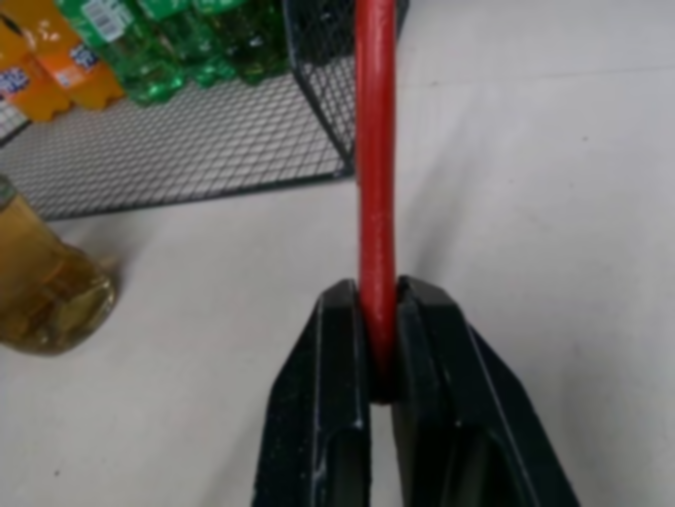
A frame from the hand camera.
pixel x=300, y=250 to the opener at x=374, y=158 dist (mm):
114
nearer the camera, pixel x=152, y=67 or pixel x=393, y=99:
pixel x=393, y=99
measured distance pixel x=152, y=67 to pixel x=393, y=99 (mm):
356
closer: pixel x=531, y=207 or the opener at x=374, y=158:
opener at x=374, y=158
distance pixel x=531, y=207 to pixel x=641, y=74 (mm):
100
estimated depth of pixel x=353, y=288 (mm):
85
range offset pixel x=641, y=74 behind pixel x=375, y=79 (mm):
116
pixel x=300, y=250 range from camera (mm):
191
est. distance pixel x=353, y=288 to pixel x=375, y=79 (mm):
41
